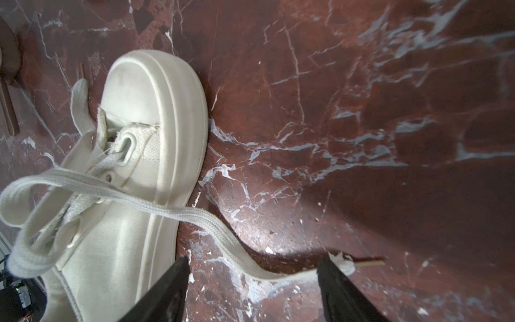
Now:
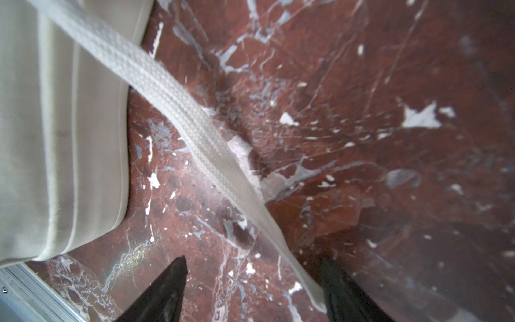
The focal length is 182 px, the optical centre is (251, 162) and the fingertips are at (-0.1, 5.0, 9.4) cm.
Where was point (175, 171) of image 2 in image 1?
[205, 273]
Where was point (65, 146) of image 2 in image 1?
[148, 269]
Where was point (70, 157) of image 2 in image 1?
[149, 274]
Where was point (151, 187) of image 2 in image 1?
[189, 282]
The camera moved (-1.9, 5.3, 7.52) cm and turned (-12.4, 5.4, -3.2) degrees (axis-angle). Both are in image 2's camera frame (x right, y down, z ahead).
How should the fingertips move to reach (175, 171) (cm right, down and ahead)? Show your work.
In image 1: (205, 273)
Lens distortion: small, but non-square pixels can throw off triangulation
Depth by eye: about 11.4 cm
Right of the camera = (x - centre x) * depth / focal length = (175 - 251) * 11.4 / 182 = -4.8 cm
Down from the camera = (y - centre y) * depth / focal length = (171 - 162) * 11.4 / 182 = 0.6 cm
Offset = (right, down, depth) - fingertips = (-4.8, 0.6, 11.4) - (-0.1, 5.0, 9.4) = (-4.7, -4.4, 2.0) cm
Is that point where the fingertips would close? no
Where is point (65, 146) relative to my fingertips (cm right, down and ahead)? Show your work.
In image 1: (148, 269)
Lens distortion: small, but non-square pixels can throw off triangulation
Depth by eye: about 8.6 cm
Right of the camera = (x - centre x) * depth / focal length = (65 - 251) * 8.6 / 182 = -8.8 cm
Down from the camera = (y - centre y) * depth / focal length = (146 - 162) * 8.6 / 182 = -0.8 cm
Offset = (right, down, depth) - fingertips = (-8.8, -0.8, 8.6) - (-0.1, 5.0, 9.4) = (-8.7, -5.8, -0.8) cm
Is that point where the fingertips would close? no
